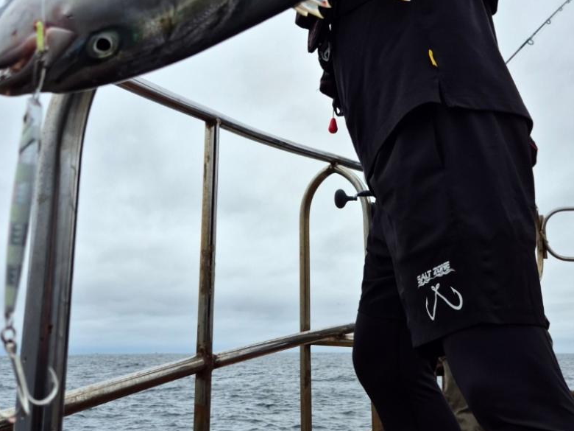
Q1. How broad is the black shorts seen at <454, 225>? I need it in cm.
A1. 37 centimeters

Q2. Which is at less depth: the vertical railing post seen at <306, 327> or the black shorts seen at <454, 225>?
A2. the black shorts

